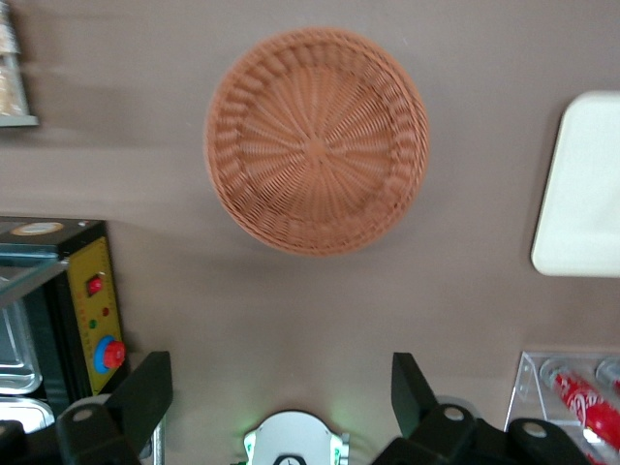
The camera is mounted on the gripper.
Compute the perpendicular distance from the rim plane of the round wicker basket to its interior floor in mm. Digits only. 45
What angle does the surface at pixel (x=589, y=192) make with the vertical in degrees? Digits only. 90
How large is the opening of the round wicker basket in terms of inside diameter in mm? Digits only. 274
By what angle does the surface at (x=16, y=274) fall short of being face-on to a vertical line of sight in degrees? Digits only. 87
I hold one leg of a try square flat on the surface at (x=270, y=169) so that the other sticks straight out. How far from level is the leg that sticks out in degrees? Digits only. 89
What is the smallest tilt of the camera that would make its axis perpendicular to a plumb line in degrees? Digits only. 72
